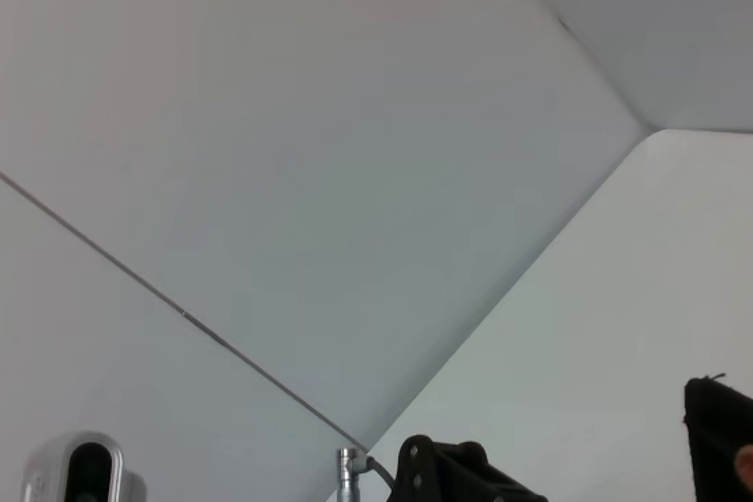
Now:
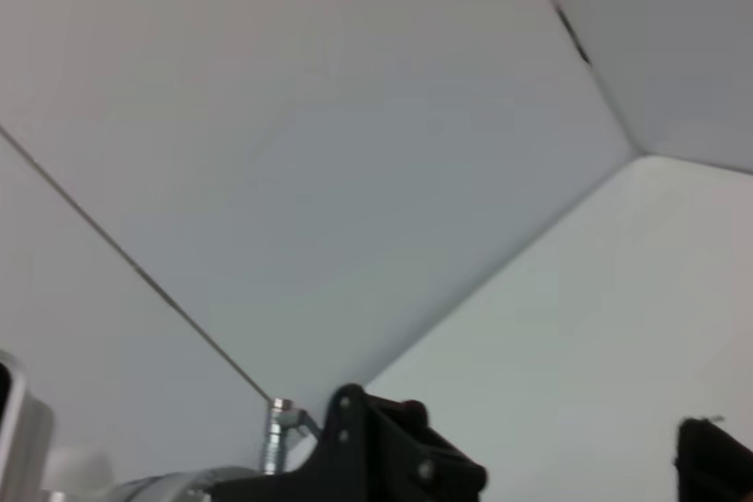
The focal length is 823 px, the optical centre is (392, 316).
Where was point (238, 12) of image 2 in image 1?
[242, 63]
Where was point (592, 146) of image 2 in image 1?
[602, 131]
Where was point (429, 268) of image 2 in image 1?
[459, 273]
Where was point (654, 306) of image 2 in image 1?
[680, 277]
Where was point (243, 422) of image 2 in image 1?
[305, 445]
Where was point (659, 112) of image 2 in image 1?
[660, 88]
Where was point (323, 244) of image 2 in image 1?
[355, 266]
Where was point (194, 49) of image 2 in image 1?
[207, 104]
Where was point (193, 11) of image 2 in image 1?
[201, 69]
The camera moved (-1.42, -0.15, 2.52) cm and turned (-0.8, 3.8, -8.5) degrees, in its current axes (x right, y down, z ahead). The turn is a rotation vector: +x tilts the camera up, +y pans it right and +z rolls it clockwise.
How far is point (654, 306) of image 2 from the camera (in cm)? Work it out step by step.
Same point in image 1: (680, 277)
Lens distortion: small
Corrected for the turn = (680, 277) rotated by (0.8, -3.8, 8.5) degrees = (624, 305)
Shift in x = 624 - 654 = -30 px
Pixels from centre = 624 - 392 = 232 px
Depth = (focal length * move right - pixels from centre * move ahead) / shift = (823 * (-1.42) - 232 * 2.52) / (-30) = (-1168.66 - 584.64) / (-30) = -1753.3 / (-30) = 58.4 cm
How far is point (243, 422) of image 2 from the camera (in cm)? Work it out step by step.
Same point in image 1: (305, 445)
Lens distortion: small
Corrected for the turn = (305, 445) rotated by (0.8, -3.8, 8.5) degrees = (232, 416)
Shift in x = 232 - 243 = -11 px
Pixels from centre = 232 - 392 = -160 px
Depth = (focal length * move right - pixels from centre * move ahead) / shift = (823 * (-1.42) - (-160) * 2.52) / (-11) = (-1168.66 - (-403.2)) / (-11) = -765.46 / (-11) = 69.6 cm
